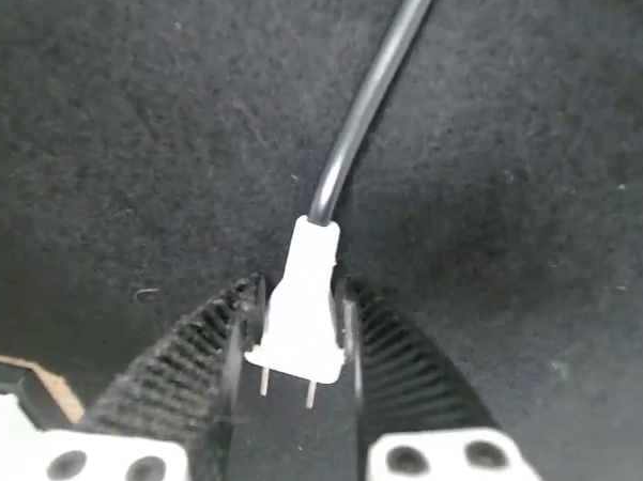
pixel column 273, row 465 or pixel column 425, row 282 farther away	pixel column 273, row 465
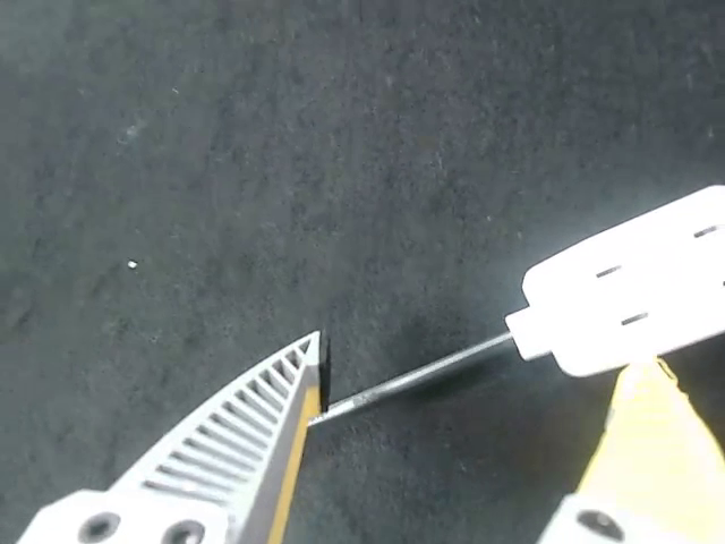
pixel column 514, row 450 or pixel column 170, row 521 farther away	pixel column 514, row 450
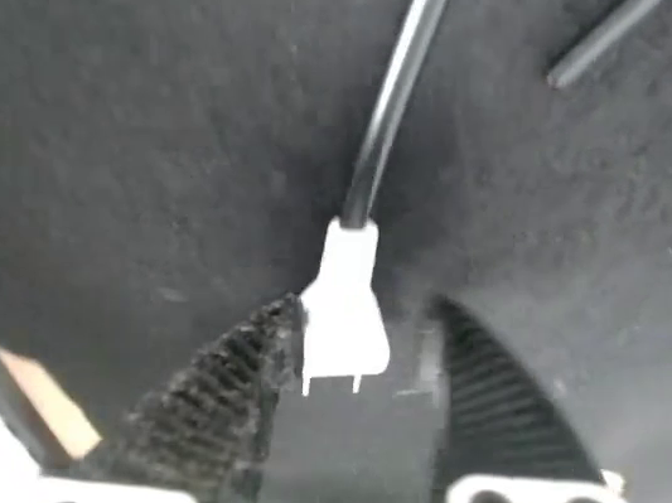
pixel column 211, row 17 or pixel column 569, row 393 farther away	pixel column 569, row 393
